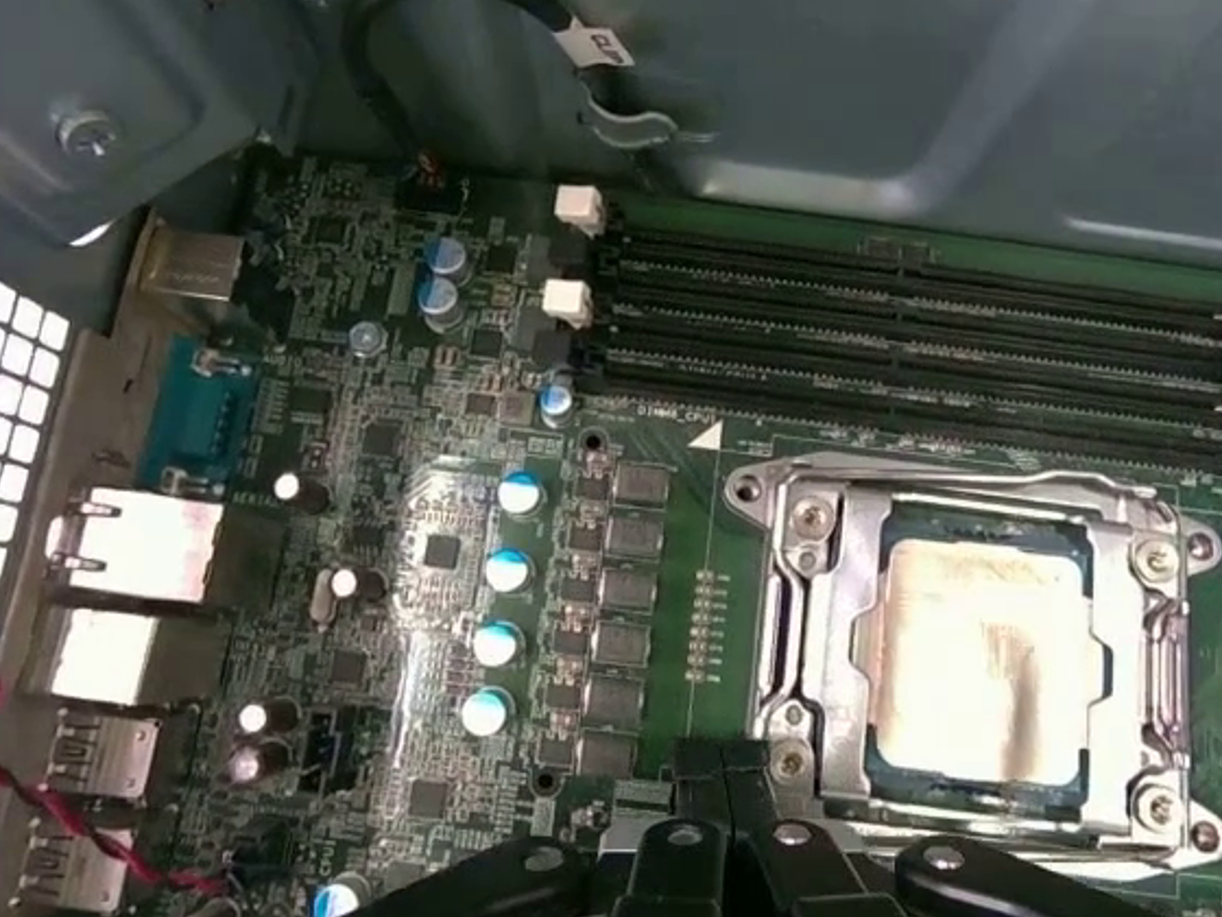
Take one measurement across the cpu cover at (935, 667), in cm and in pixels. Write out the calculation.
Actual span ≈ 8.3 cm
Opposite edges: (756, 667), (1185, 667)
Apparent span = 1185 − 756 = 429 px
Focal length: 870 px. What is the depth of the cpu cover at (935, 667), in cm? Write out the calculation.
Depth = focal length × actual span ÷ apparent span = 870 × 8.3 ÷ 429 = 16.8 cm
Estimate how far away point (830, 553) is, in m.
0.170
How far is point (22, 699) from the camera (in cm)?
13.6
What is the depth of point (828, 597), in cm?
16.6
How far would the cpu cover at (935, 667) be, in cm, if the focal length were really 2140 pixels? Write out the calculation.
Depth = focal length × actual span ÷ apparent span = 2140 × 8.3 ÷ 429 = 41.4 cm
